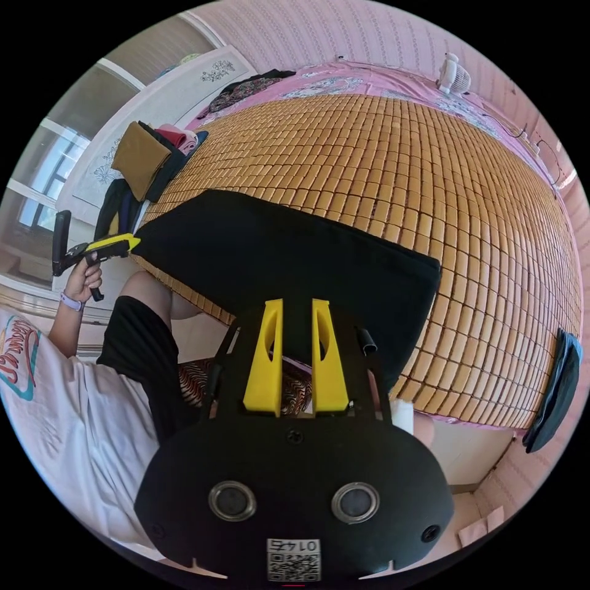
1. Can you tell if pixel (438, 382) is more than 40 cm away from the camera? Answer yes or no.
no
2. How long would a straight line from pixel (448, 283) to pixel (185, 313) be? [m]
It's about 0.682 m.
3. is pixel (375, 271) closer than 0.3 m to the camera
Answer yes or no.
yes
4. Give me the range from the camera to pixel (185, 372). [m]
Around 0.358 m.
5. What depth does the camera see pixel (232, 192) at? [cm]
It's about 31.6 cm away.
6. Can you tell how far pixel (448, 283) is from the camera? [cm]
About 18.0 cm.
